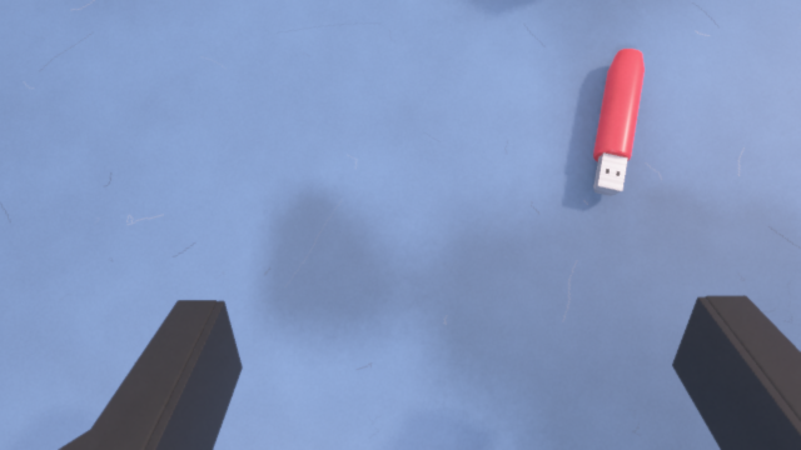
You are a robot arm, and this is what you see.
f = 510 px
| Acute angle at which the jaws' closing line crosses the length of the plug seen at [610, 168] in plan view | 76 deg |
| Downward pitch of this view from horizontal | 78 deg |
